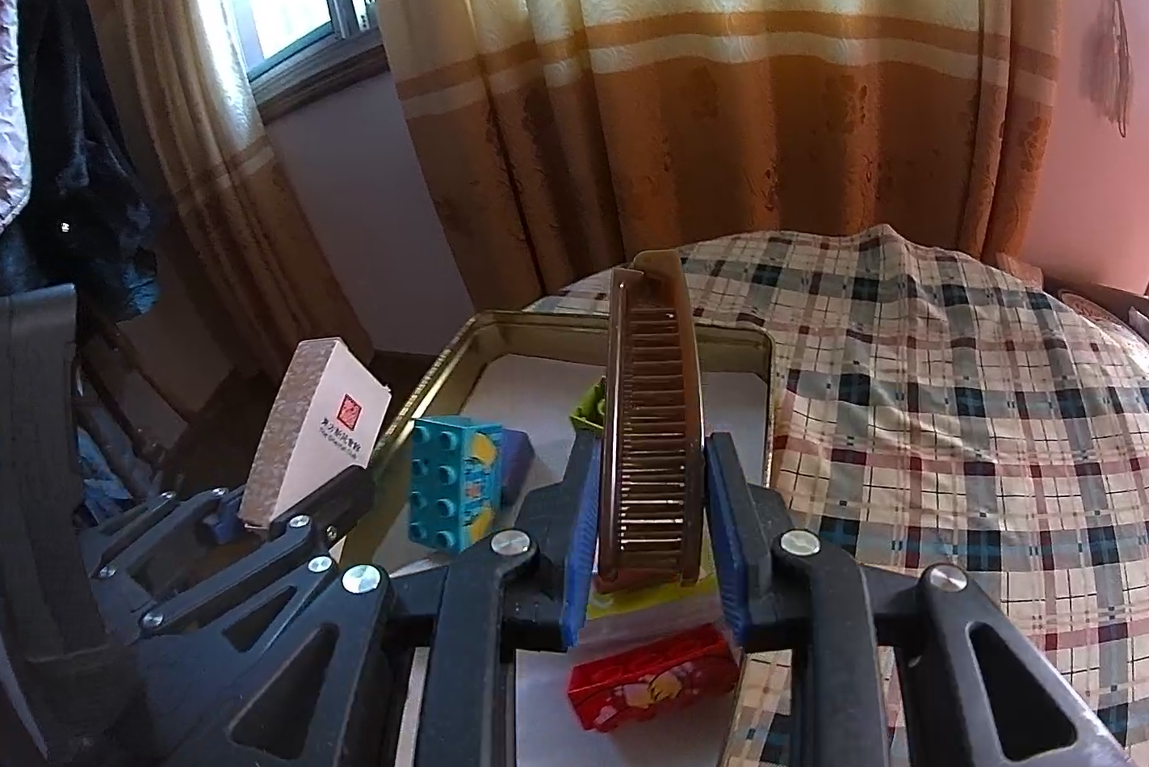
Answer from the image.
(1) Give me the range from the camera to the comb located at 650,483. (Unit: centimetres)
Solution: About 11.3 cm.
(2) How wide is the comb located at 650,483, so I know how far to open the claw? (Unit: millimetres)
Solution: About 24 mm.
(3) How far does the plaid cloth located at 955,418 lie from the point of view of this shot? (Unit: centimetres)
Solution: About 25.8 cm.
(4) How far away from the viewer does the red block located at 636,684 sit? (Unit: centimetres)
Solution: About 14.3 cm.
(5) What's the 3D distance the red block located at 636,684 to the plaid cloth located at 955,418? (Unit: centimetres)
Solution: About 23.5 cm.
